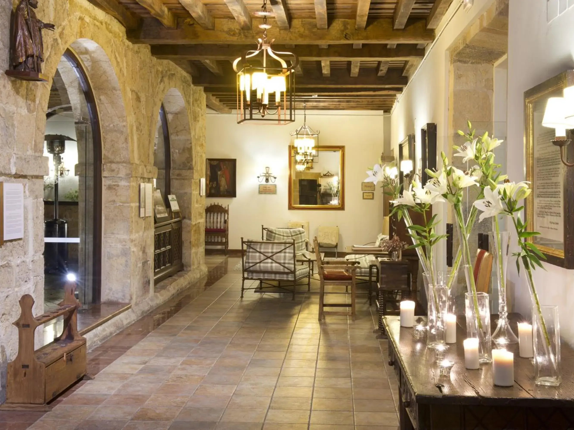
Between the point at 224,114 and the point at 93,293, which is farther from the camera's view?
the point at 224,114

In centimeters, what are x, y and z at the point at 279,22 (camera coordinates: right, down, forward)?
(-8, -195, 606)

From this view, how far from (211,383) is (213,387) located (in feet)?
0.37

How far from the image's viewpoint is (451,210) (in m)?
5.58

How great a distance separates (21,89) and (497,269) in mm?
3313

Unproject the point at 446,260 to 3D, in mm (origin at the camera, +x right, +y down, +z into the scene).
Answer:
(1582, 454, 5924)

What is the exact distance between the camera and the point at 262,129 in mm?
13294

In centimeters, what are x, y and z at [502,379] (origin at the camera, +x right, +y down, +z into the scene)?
(78, 59, 216)

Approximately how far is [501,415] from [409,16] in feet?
16.3

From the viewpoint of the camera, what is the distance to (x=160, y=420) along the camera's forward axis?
3.68 m

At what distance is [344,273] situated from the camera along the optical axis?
698 cm

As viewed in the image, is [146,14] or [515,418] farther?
[146,14]

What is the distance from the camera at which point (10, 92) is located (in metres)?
3.97

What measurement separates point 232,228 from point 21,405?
31.4 feet

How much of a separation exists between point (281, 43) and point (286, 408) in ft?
13.1

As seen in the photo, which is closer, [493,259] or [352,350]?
[493,259]

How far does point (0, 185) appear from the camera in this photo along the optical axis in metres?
3.85

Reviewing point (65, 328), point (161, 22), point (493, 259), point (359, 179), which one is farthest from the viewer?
point (359, 179)

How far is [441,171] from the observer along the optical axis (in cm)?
252

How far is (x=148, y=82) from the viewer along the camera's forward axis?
23.4 feet

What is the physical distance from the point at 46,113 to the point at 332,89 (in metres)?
6.18

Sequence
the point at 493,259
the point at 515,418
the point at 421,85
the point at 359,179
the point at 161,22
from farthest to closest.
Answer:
the point at 359,179 > the point at 421,85 > the point at 161,22 > the point at 493,259 > the point at 515,418

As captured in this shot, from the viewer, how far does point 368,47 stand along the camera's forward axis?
23.8ft
